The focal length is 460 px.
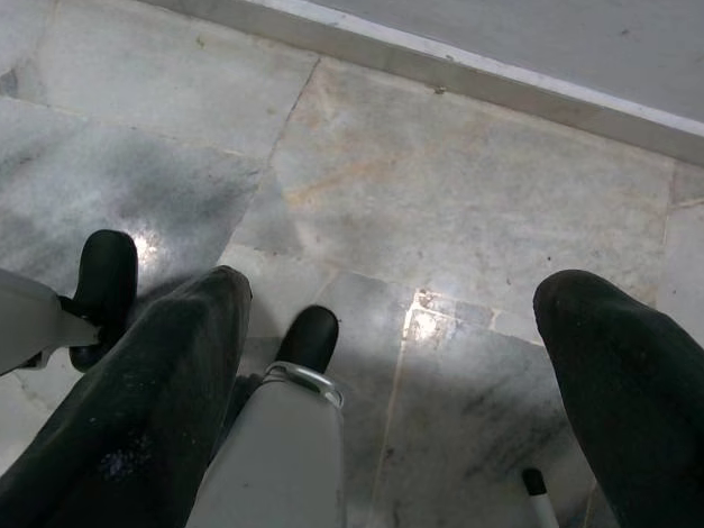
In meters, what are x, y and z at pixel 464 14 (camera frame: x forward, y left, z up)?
(0.493, -0.123, 0.274)

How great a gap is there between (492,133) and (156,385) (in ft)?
2.197

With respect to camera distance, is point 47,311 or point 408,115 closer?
point 47,311

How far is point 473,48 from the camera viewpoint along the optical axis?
55.3 centimetres

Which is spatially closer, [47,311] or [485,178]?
[47,311]

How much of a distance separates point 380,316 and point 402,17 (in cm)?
38.4

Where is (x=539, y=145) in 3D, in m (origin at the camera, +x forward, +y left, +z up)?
(0.661, -0.274, 0.174)

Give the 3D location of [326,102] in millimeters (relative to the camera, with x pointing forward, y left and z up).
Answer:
(644, 37, 230)

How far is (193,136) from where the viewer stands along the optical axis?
634 mm

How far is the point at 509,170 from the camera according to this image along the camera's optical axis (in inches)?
25.94

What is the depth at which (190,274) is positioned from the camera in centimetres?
63.4

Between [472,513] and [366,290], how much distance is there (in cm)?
35.8

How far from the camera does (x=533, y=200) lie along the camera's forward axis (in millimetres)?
661

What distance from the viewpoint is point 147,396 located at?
2.44 inches

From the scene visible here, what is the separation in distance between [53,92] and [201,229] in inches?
10.89

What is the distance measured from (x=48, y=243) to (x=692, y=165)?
3.071 ft

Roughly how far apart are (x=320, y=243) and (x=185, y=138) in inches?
9.38

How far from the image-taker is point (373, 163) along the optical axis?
2.126 ft

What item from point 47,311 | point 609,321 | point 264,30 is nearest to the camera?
point 609,321

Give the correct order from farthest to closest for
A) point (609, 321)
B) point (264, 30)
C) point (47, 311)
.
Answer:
point (264, 30)
point (47, 311)
point (609, 321)

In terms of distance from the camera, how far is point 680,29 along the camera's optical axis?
0.434m

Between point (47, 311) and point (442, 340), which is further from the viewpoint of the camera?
point (442, 340)

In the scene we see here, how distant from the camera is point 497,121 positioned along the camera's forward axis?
0.657 m
